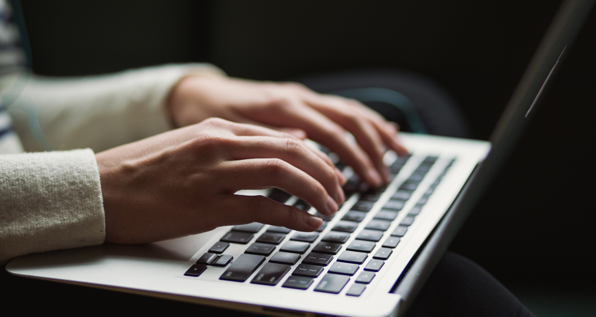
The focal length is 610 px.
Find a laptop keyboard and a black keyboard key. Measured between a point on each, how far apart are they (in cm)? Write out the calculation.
Laptop keyboard: pixel (325, 239), depth: about 40.5 cm
Black keyboard key: pixel (242, 267), depth: about 37.1 cm
Difference across the image: about 5.4 cm
Depth difference = 40.5 - 37.1 = 3.4 cm
Total distance = sqrt(difference across the image^2 + depth difference^2) = sqrt(5.4^2 + 3.4^2) = 6.4 cm
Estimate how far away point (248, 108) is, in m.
0.553
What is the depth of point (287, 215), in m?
0.389
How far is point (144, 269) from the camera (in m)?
0.375
